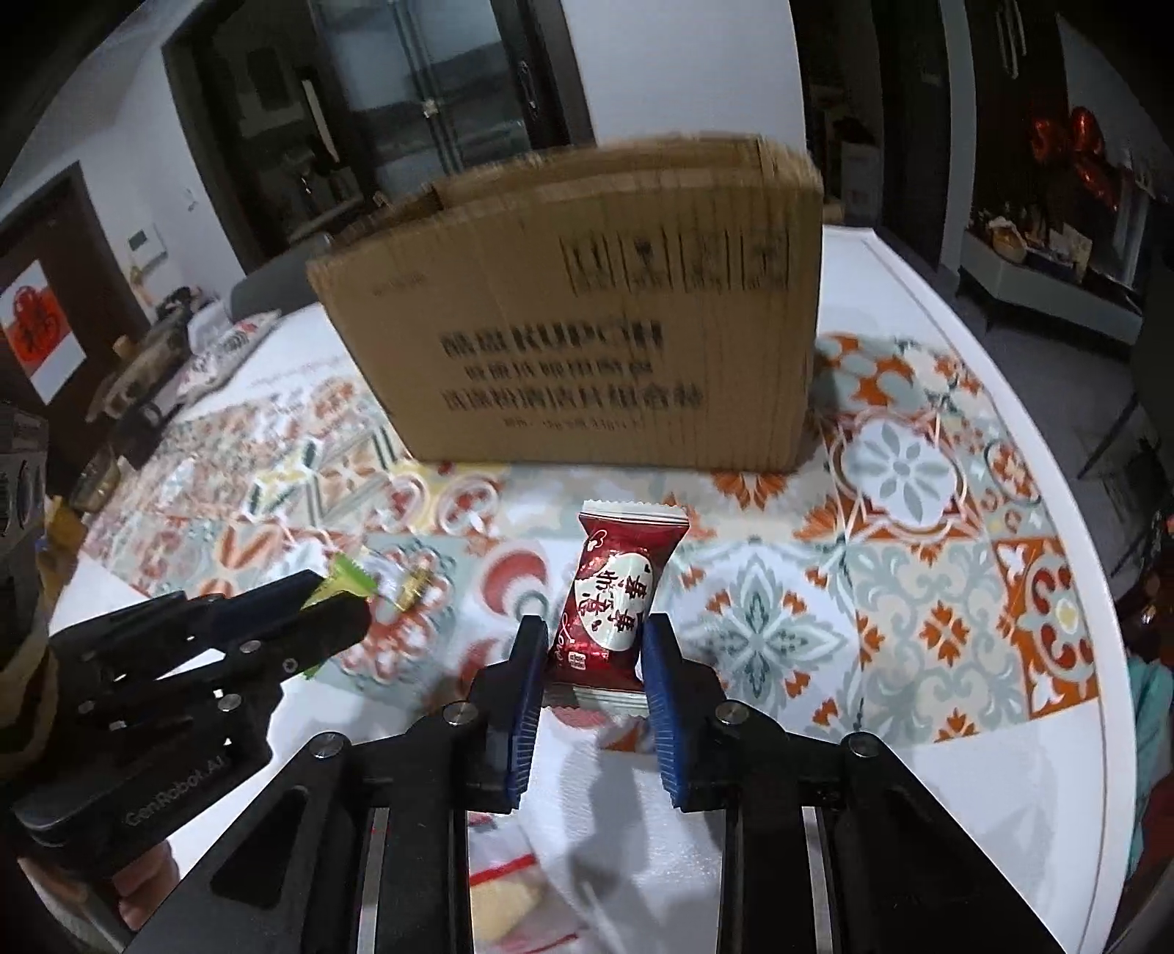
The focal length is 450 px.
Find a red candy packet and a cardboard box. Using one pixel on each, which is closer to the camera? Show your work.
Red candy packet: at (629, 544), depth ≈ 12.9 cm
Cardboard box: at (617, 303), depth ≈ 16.1 cm
Depths: 12.9 < 16.1
Closer to the camera: red candy packet
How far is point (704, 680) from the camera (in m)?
0.089
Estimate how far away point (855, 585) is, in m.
0.178
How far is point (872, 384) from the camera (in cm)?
25.3
